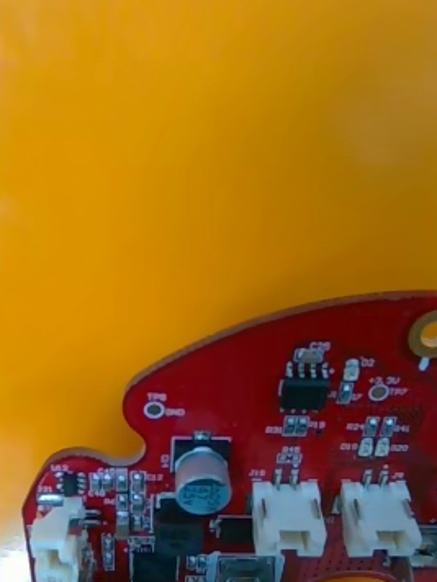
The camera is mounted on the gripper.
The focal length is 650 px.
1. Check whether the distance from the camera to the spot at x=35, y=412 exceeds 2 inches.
yes
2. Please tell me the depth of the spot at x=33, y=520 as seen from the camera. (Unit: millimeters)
90 millimeters
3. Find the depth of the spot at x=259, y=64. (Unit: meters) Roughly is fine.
0.09 meters
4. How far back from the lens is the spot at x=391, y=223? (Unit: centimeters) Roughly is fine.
11 centimeters
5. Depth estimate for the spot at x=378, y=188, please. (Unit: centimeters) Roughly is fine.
10 centimeters
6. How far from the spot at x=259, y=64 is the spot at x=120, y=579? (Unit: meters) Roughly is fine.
0.08 meters
